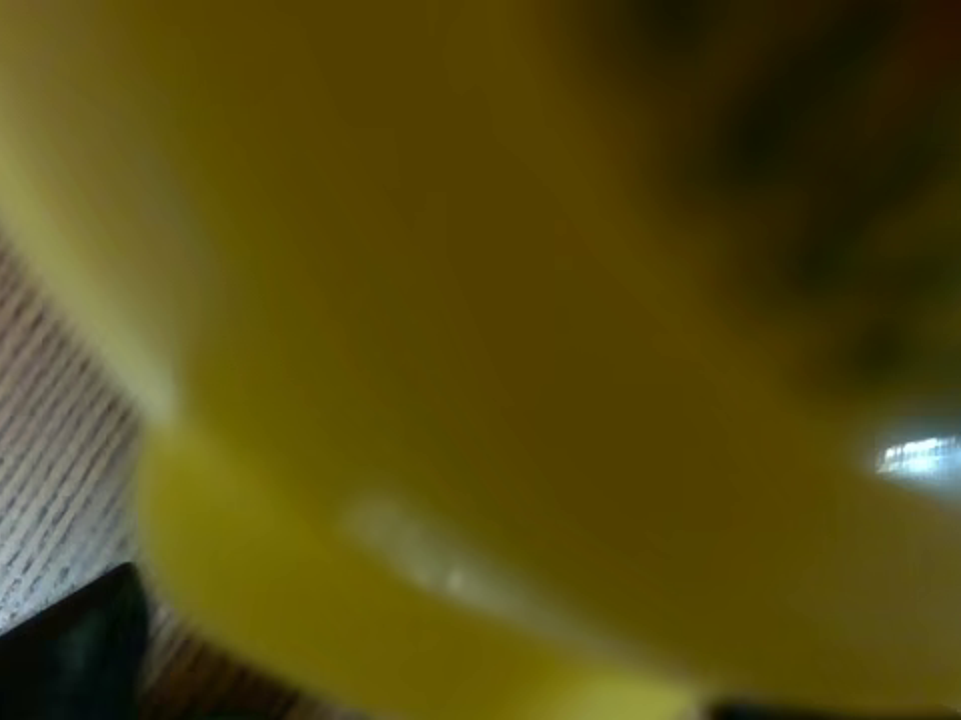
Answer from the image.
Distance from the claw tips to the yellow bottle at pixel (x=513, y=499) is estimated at 2.4 centimetres.
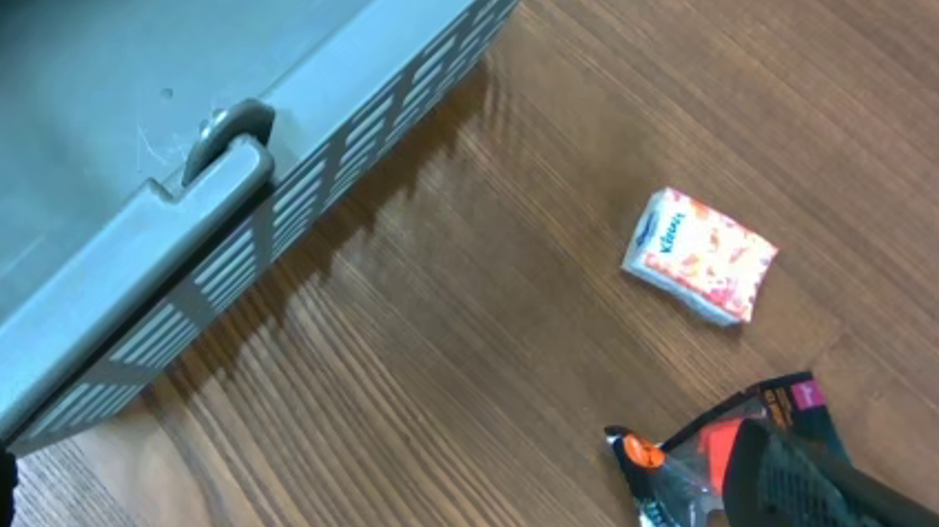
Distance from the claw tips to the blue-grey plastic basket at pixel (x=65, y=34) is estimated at 38.5 centimetres.
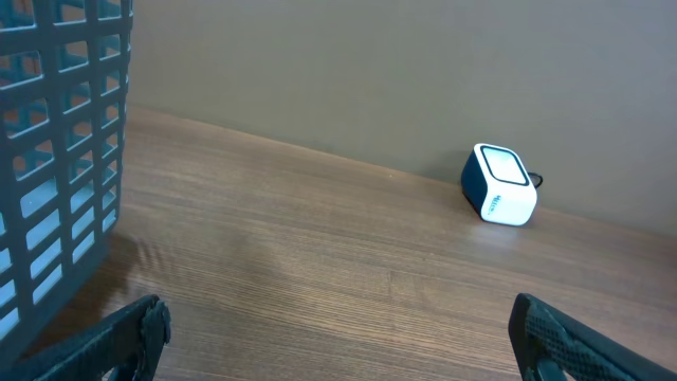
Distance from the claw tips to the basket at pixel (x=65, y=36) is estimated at 19.1 centimetres.
